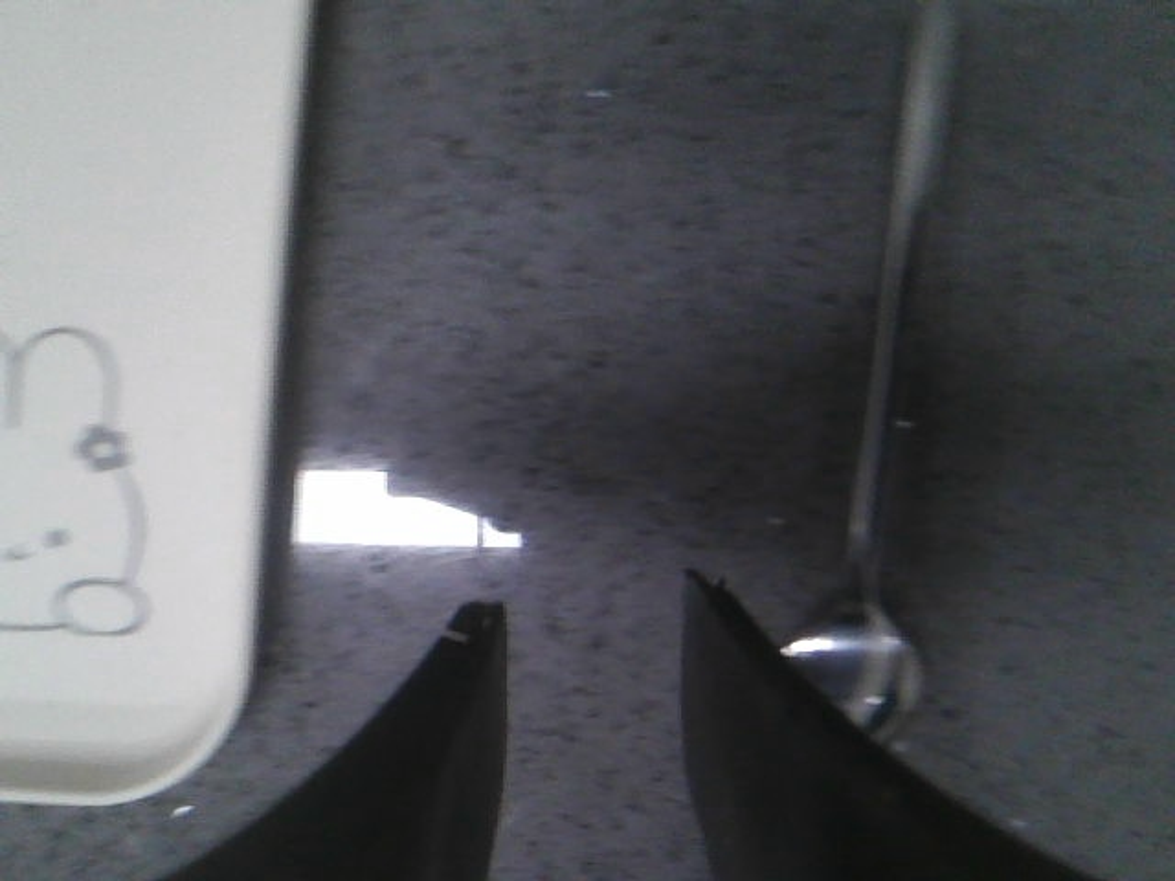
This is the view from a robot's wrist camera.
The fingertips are 104 mm off the counter.
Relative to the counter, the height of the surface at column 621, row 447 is 0 mm.
